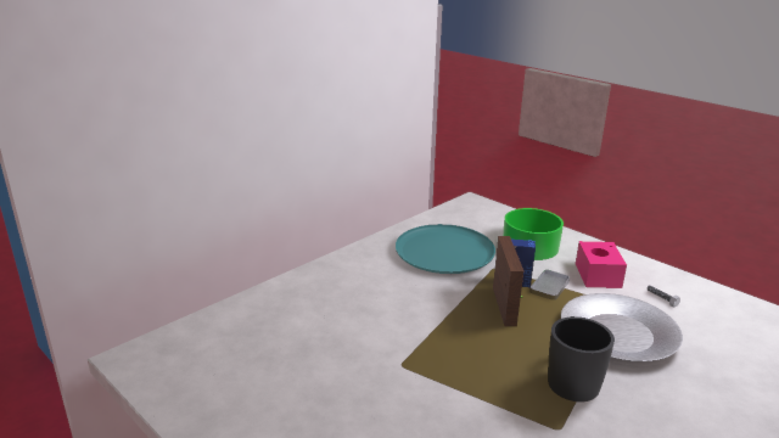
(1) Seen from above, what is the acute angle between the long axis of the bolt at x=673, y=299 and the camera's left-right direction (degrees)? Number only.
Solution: 56
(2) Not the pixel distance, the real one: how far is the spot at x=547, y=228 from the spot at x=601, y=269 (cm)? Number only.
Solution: 20.4
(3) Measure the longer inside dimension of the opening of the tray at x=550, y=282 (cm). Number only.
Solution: 8.0
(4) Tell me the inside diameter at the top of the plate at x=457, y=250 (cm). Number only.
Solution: 19.8
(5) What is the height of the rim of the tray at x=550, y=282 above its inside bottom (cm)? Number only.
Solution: 0.8
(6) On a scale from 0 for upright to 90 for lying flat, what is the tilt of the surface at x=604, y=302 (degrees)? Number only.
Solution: 68
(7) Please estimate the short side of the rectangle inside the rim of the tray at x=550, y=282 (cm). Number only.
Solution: 4.7
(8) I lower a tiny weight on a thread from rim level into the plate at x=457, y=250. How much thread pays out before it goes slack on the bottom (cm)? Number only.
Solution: 1.2
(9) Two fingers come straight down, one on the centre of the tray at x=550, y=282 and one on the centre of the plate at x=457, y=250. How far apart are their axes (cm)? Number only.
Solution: 22.5
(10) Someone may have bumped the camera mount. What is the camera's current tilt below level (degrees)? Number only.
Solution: 26
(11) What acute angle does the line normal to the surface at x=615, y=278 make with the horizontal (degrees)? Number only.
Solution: 0
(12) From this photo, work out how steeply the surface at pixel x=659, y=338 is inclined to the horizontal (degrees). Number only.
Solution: 21
